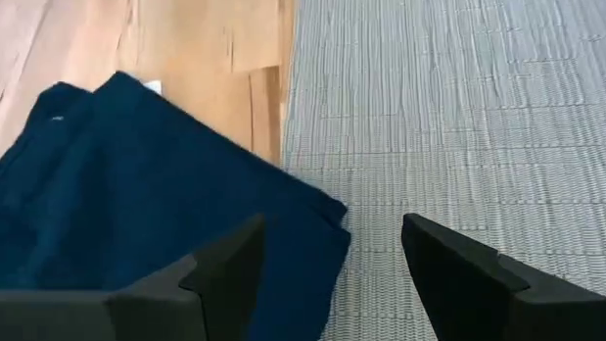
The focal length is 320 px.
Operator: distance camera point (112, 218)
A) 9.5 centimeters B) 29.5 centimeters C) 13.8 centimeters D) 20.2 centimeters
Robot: D)
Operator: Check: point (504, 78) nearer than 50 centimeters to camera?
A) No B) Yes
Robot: B)
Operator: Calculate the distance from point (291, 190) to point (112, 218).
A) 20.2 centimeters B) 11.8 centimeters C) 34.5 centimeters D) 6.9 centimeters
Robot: B)
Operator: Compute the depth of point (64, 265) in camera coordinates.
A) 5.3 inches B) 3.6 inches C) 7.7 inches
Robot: C)
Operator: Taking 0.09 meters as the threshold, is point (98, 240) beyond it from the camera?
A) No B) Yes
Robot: B)
